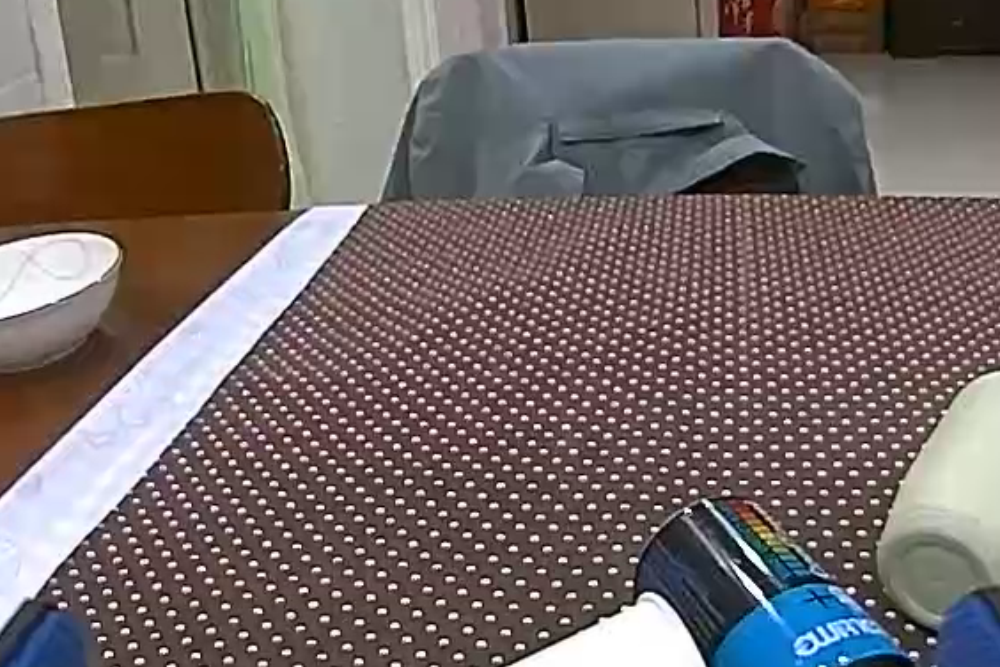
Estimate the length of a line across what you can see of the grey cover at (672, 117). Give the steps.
Physical size ≈ 49.8 cm
Edges: (404, 121), (861, 115)
Size in the image = √((861 − 404)² + (121 − 115)²) = 457 px
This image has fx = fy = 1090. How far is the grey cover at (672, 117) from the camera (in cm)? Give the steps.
Distance = focal length × physical size / size in the image = 1090 × 49.8 / 457 = 118.8 cm
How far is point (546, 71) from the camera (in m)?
1.18
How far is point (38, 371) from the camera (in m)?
0.73
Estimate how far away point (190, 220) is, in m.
1.01
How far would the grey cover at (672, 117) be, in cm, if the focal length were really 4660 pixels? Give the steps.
Distance = focal length × physical size / size in the image = 4660 × 49.8 / 457 = 507.8 cm
